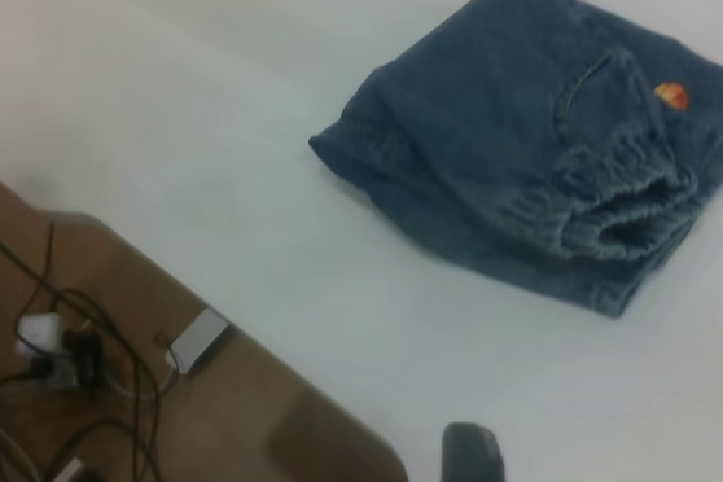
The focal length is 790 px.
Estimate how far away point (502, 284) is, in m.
0.559
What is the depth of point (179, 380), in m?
1.562
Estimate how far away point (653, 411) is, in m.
0.507
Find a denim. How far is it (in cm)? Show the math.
Position in the image: (518, 143)
Edge pixels: (394, 59), (694, 222)
Size in pixels = sqrt((694 - 394)^2 + (222 - 59)^2) = 341 px
True size ≈ 25.6 cm
Depth = focal length * true size / size in pixels = 790 * 25.6 / 341 = 59.3 cm
